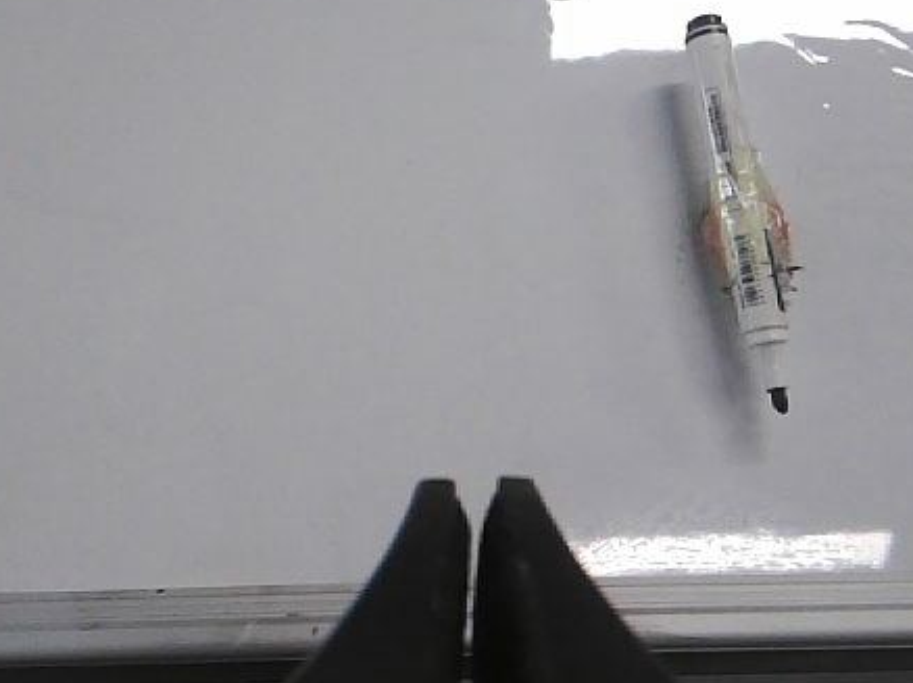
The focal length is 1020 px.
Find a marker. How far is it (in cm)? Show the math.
Location: (745, 223)
Edge pixels: (686, 37), (785, 353)
Span in the image = sqrt((785 - 686)^2 + (353 - 37)^2) = 331 px
Actual span ≈ 11.4 cm
Depth = focal length * actual span / span in the image = 1020 * 11.4 / 331 = 35.1 cm
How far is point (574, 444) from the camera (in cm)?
33.1
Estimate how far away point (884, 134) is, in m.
0.368
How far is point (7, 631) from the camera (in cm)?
30.8
